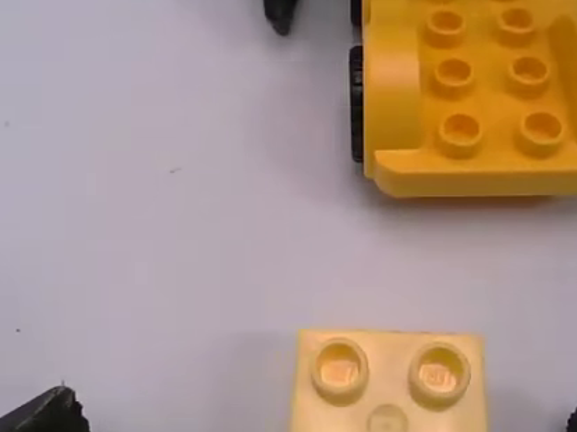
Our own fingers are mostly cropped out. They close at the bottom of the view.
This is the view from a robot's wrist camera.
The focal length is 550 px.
Query: which way to nudge the arm for the square brick near column 389, row 424, left or right
Result: right
